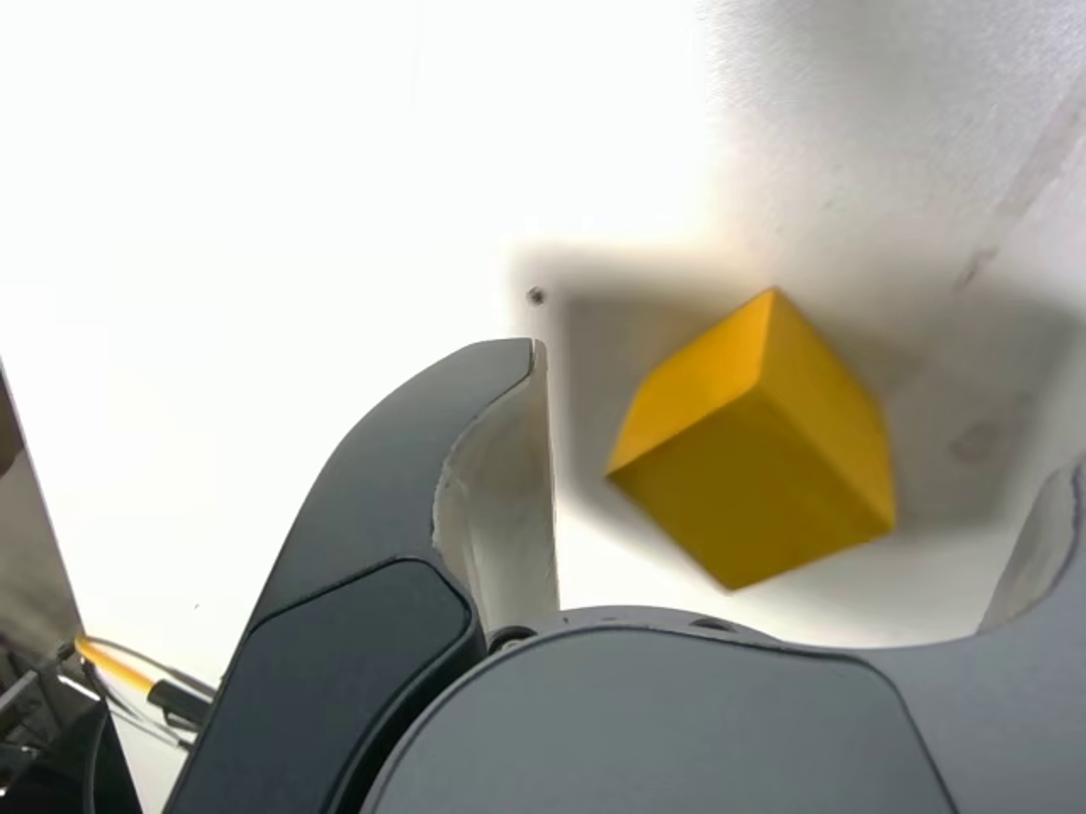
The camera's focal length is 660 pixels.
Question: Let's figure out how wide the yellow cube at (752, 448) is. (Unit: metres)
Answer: 0.055 metres

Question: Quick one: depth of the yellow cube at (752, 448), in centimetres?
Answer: 12.4 centimetres

